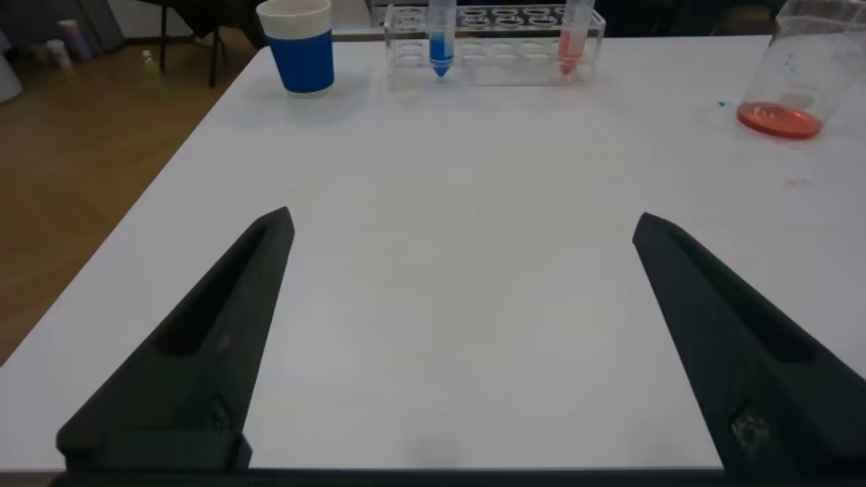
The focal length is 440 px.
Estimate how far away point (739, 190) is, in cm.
36.0
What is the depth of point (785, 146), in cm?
40.6
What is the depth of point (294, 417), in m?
0.228
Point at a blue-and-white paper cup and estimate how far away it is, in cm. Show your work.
Pixel: (305, 58)
Opposite edges: (272, 48), (332, 46)
Size in the image = √((332 - 272)² + (48 - 46)²) = 60 px
Real size ≈ 6.2 cm
Distance = focal length × real size / size in the image = 440 × 6.2 / 60 = 45.5 cm
